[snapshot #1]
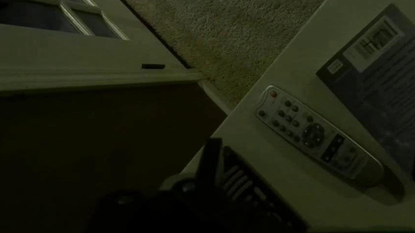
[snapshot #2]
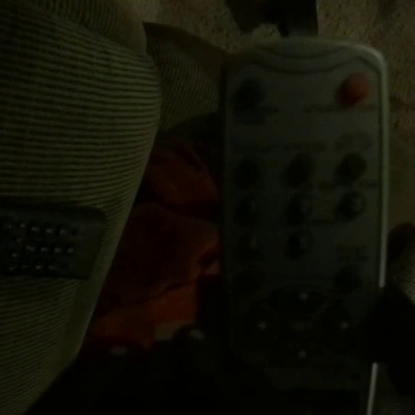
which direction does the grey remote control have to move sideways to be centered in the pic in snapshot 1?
Left
